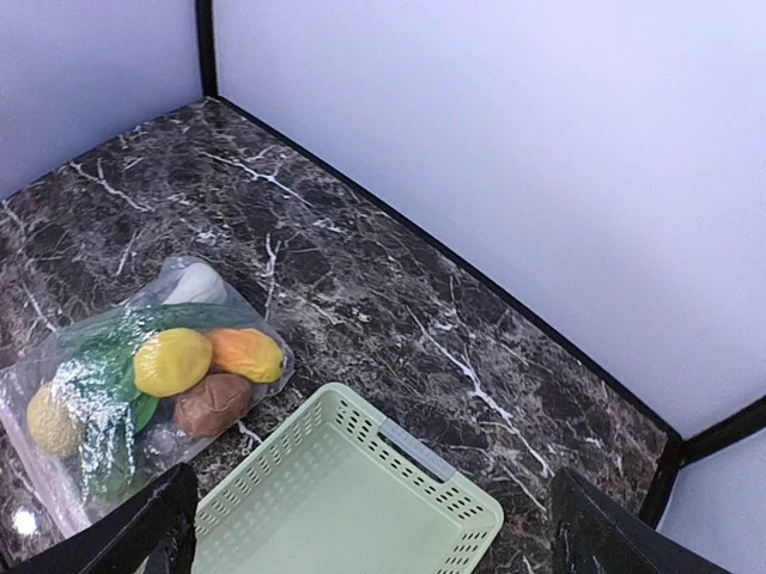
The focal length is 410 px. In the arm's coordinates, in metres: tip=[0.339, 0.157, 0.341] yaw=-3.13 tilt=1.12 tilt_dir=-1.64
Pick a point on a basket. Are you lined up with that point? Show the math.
Basket: at (413, 449)
Going straight down, the gripper lands at: (320, 545)
Gap right in the image ≈ 0.075 m
Gap up in the image ≈ 0.084 m
Image right, in the arm's axes = (cos(yaw), sin(yaw)) = (cos(-3.13), sin(-3.13)) = (-1.000, -0.012)
Image up, in the arm's axes = (-sin(yaw), cos(yaw)) = (0.012, -1.000)
Move = gap right * image right + gap up * image up = 0.075 * (-1.000, -0.012) + 0.084 * (0.012, -1.000) = (-0.074, -0.085) m
Goal = tip + move = (0.339, 0.157) + (-0.074, -0.085) = (0.265, 0.072) m
Distance to move = sqrt((-0.074)^2 + (-0.085)^2) = 0.113 m
Lined up (within 0.02 m)? 0.113 >= 0.02, so no
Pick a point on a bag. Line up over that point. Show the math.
Bag: at (132, 371)
Going straight down, the gripper lands at: (320, 545)
Gap right in the image ≈ -0.197 m
Gap up in the image ≈ 0.134 m
Image right, in the arm's axes = (cos(yaw), sin(yaw)) = (cos(-3.13), sin(-3.13)) = (-1.000, -0.012)
Image up, in the arm's axes = (-sin(yaw), cos(yaw)) = (0.012, -1.000)
Move = gap right * image right + gap up * image up = -0.197 * (-1.000, -0.012) + 0.134 * (0.012, -1.000) = (0.199, -0.132) m
Goal = tip + move = (0.339, 0.157) + (0.199, -0.132) = (0.538, 0.025) m
Distance to move = sqrt(0.199^2 + (-0.132)^2) = 0.239 m
Lined up already (within 0.02 m)? 0.239 >= 0.02, so no
